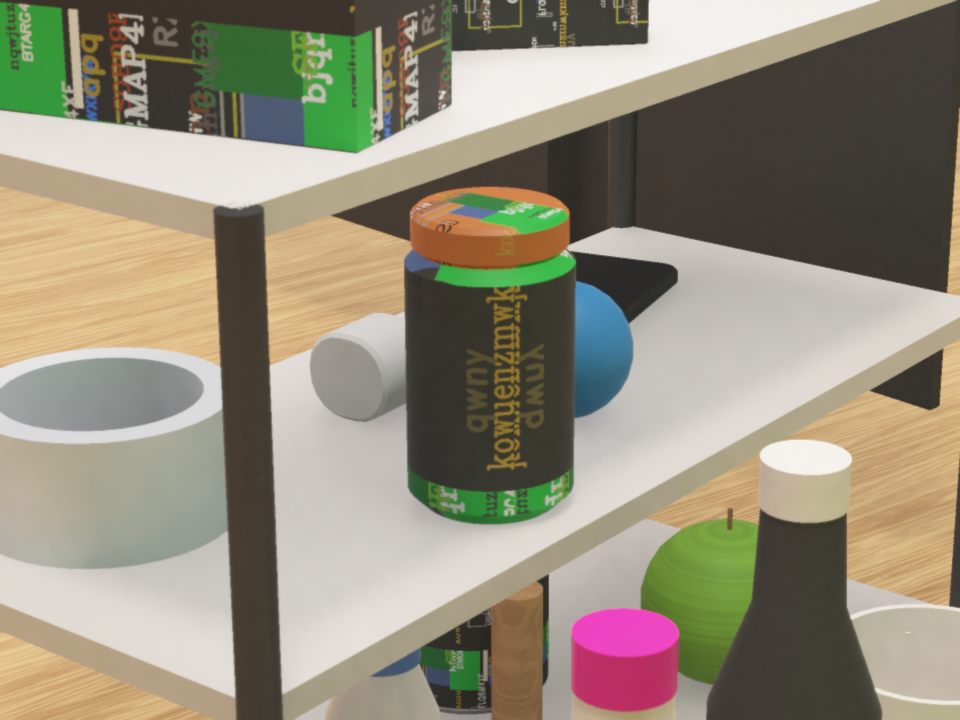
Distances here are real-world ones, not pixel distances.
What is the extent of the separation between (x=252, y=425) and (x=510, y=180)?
692mm

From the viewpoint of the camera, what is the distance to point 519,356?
33.01 inches

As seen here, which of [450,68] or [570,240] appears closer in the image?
[450,68]

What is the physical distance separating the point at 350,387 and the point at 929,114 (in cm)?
37.3

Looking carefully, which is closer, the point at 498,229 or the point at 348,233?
the point at 498,229

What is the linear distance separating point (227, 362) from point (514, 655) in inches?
14.37

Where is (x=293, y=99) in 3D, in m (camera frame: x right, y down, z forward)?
(-0.059, -0.082, 0.740)

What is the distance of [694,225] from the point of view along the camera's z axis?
1307 mm

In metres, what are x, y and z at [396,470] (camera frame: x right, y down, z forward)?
(-0.033, 0.043, 0.914)

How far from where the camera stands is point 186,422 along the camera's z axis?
83.3 cm

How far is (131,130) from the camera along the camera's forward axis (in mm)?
765

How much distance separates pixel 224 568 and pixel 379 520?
67 mm

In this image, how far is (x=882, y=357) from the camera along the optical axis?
1.03 meters

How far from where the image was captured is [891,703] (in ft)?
3.05

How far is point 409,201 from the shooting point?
148.6 centimetres

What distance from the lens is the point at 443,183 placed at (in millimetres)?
1457
